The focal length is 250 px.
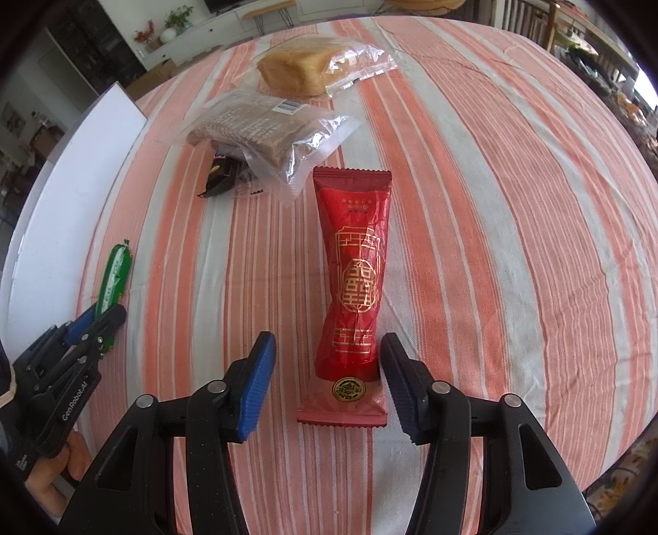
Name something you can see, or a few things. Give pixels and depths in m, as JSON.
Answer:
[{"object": "bagged bread loaf", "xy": [304, 70], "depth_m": 0.170}]

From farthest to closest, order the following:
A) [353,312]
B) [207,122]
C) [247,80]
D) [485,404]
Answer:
[247,80], [207,122], [353,312], [485,404]

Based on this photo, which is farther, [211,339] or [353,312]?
[211,339]

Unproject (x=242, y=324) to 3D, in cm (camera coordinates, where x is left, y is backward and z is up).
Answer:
(5.0, -14.4, -3.2)

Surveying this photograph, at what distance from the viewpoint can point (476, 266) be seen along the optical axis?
0.420 feet

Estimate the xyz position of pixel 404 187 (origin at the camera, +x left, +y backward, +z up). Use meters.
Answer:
(-0.051, -0.153, 0.055)

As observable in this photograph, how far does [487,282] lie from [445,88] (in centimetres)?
20.0

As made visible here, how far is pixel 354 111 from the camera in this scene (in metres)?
0.188

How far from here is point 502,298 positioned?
118 millimetres

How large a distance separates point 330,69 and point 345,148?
81 mm

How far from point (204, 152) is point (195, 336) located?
6.88 inches

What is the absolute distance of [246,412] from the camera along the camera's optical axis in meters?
0.069

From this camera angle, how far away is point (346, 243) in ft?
0.336

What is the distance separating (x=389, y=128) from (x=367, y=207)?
4.54 inches

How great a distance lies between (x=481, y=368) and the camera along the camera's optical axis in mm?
110

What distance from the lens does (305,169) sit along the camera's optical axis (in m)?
0.156

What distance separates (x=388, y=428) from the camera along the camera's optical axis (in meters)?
0.110

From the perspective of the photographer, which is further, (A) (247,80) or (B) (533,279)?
(A) (247,80)
